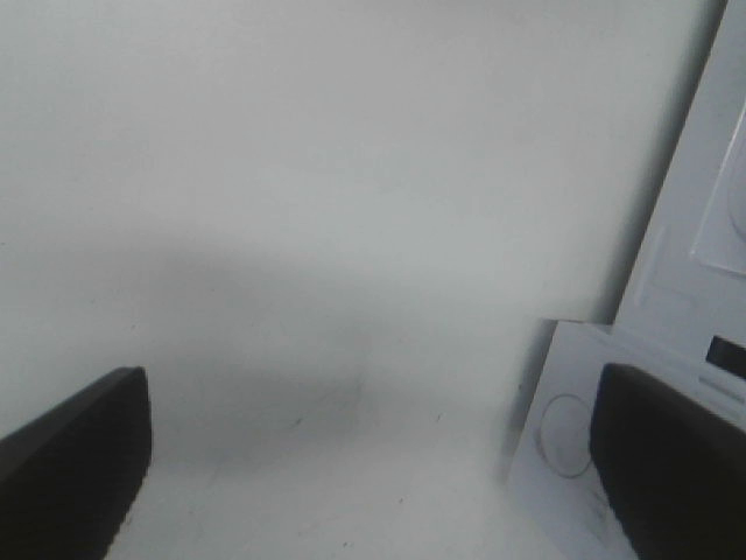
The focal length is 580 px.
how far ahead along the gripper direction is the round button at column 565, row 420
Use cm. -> 13.0 centimeters
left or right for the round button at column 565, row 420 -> Right
